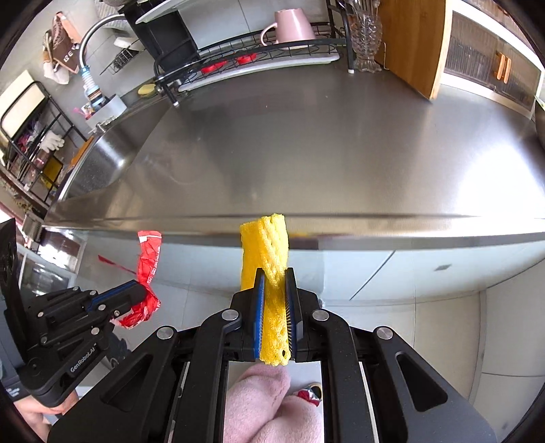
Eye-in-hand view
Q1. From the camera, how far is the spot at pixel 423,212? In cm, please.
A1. roughly 16.0cm

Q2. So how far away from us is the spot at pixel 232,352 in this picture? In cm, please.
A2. roughly 6.5cm

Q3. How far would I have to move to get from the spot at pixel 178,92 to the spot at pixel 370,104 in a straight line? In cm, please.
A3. roughly 42.3cm

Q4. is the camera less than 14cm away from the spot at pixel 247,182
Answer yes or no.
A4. no

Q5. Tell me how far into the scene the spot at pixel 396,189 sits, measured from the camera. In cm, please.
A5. roughly 17.8cm

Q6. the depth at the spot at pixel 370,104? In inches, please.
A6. roughly 9.7in

